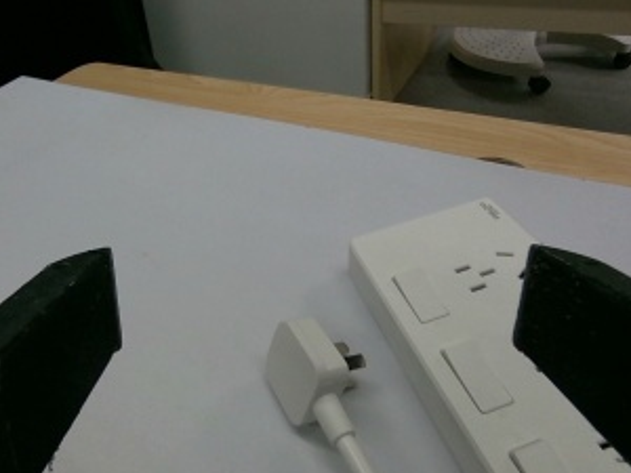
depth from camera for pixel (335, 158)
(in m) 0.346 meters.
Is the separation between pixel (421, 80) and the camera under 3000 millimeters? Yes.
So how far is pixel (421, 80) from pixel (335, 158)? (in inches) 61.2 inches.
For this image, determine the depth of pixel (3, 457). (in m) 0.058 meters.
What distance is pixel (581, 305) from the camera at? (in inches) 3.4 inches.
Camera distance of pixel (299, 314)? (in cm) 24.3 centimeters.
